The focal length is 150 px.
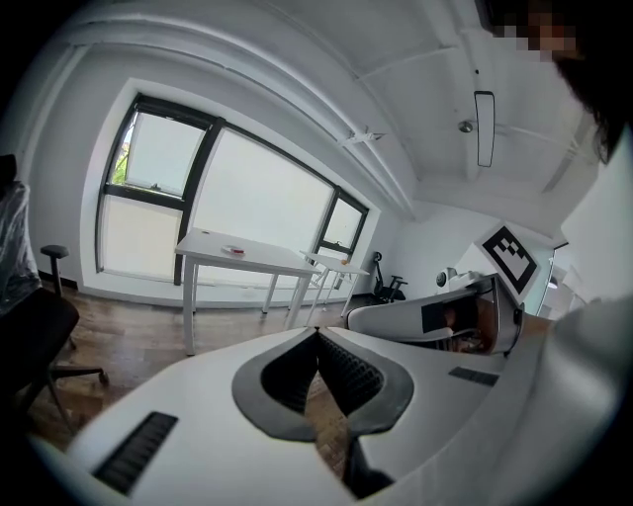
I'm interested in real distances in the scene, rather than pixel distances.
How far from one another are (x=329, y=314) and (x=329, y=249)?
1039 millimetres

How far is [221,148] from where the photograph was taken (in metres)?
1.142

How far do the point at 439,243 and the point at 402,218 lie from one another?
0.969m

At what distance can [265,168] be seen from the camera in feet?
4.865

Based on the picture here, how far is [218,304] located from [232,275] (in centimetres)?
43.1

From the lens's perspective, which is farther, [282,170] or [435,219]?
[435,219]

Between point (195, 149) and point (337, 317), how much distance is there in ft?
8.473

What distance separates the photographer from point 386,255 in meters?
3.129

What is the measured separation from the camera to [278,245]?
191.3 centimetres

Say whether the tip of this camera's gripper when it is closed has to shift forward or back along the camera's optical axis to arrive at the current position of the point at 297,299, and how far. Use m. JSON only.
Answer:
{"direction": "forward", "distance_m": 0.991}

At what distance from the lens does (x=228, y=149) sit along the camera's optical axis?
1.190m

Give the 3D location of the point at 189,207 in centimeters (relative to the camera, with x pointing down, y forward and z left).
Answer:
(-42.7, 109.0, 115.6)

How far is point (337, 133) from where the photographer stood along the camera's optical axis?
1.191 metres

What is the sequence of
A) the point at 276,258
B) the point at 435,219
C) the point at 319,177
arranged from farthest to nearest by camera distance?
the point at 435,219 → the point at 319,177 → the point at 276,258

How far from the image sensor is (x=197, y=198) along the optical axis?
1.150 metres

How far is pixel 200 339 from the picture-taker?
878mm

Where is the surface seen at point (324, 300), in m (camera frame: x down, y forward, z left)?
(0.760, 2.331, -0.138)

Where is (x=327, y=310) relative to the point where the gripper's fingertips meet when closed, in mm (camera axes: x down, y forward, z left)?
(796, 2020, -163)

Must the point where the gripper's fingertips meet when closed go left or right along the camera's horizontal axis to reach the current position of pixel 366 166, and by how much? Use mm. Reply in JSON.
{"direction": "right", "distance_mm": 594}

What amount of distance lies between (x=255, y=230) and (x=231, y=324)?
1.041 metres

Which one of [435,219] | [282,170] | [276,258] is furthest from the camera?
[435,219]

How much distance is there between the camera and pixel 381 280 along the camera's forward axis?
268.7cm

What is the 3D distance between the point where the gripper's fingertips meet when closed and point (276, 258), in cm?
96.0

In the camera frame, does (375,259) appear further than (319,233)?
Yes

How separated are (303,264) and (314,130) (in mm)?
1373

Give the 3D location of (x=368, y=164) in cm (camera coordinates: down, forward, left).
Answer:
(-102.7, 151.7, -59.7)

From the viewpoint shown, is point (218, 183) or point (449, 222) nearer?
point (218, 183)
